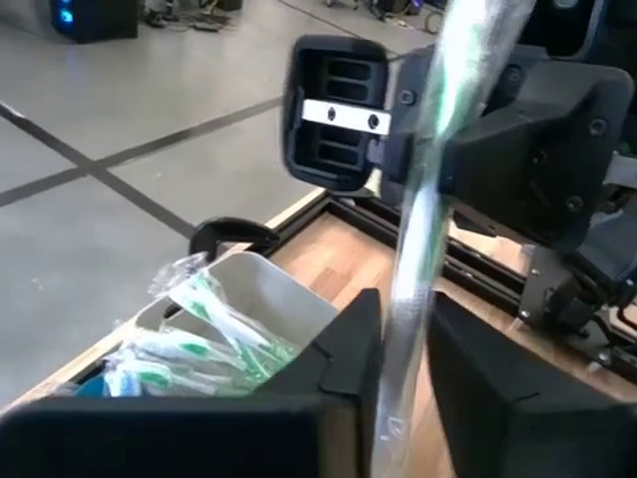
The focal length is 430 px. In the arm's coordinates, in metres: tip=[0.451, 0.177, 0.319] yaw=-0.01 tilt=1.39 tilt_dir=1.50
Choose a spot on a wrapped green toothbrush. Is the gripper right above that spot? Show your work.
Wrapped green toothbrush: pixel (429, 201)
Going straight down, the gripper lands at: (402, 317)
Gap right in the picture ≈ -0.002 m
Gap up in the picture ≈ 0.010 m
Picture right, in the arm's axes = (cos(yaw), sin(yaw)) = (cos(-0.01), sin(-0.01)) = (1.000, -0.010)
Picture up, in the arm's axes = (-sin(yaw), cos(yaw)) = (0.010, 1.000)
Move = gap right × picture right + gap up × picture up = -0.002 × (1.000, -0.010) + 0.010 × (0.010, 1.000) = (-0.002, 0.010) m
New position = tip + move = (0.451, 0.177) + (-0.002, 0.010) = (0.449, 0.187) m
Length of the move = √((-0.002)² + 0.010²) = 0.010 m
Lined up (within 0.02 m)? 0.010 < 0.02, so yes
